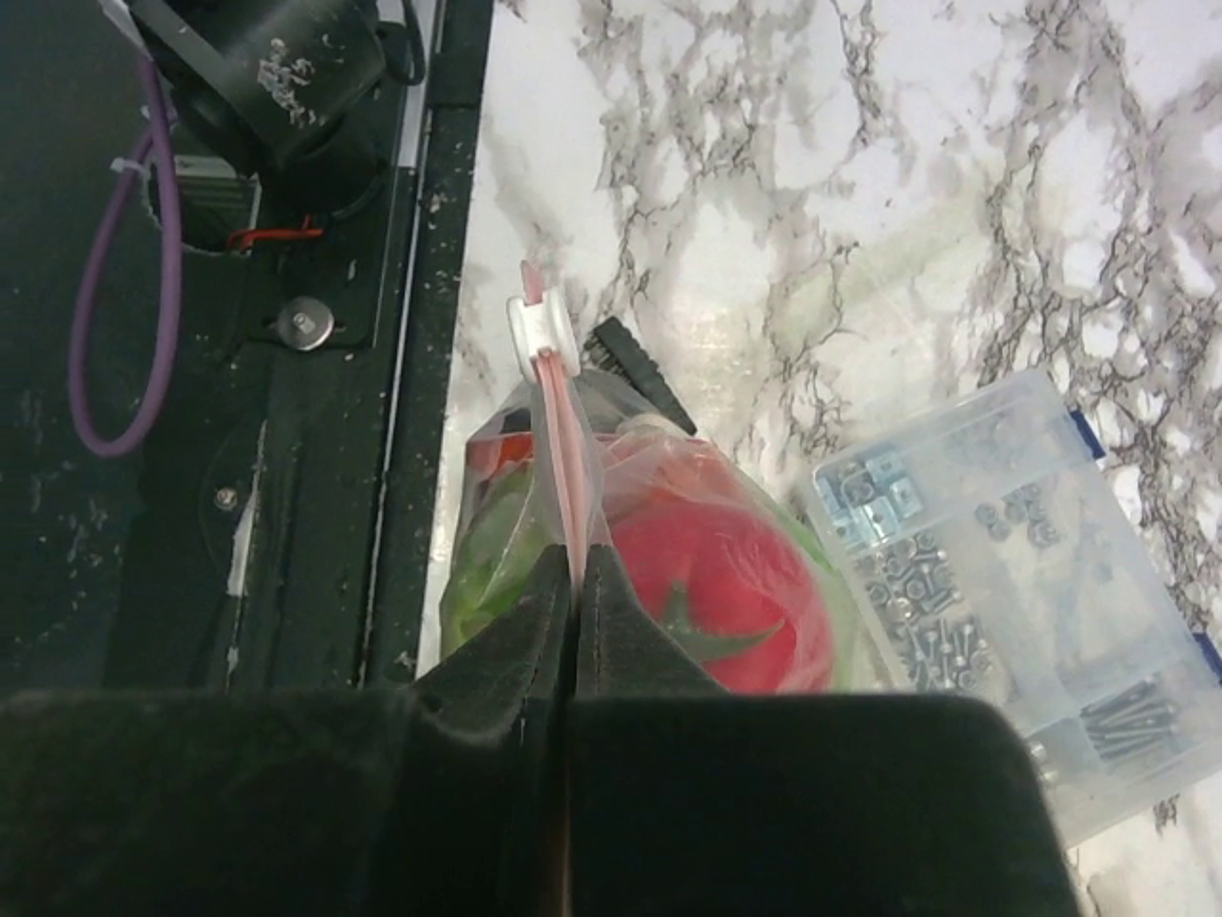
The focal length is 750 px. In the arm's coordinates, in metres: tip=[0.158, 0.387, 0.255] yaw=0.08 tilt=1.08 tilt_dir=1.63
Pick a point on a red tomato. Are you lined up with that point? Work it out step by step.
Red tomato: pixel (718, 558)
Spot straight below the gripper: (589, 599)
Offset right in the picture ≈ 0.032 m
Offset up in the picture ≈ 0.003 m
Picture right, in the arm's axes = (cos(yaw), sin(yaw)) = (cos(0.08), sin(0.08)) = (0.997, 0.080)
Picture up, in the arm's axes = (-sin(yaw), cos(yaw)) = (-0.080, 0.997)
Move = offset right · picture right + offset up · picture up = 0.032 · (0.997, 0.080) + 0.003 · (-0.080, 0.997) = (0.032, 0.006) m
New position = tip + move = (0.158, 0.387) + (0.032, 0.006) = (0.190, 0.393) m
Length of the move = √(0.032² + 0.006²) = 0.033 m
Lined up (within 0.02 m)? 0.033 ≥ 0.02, so no
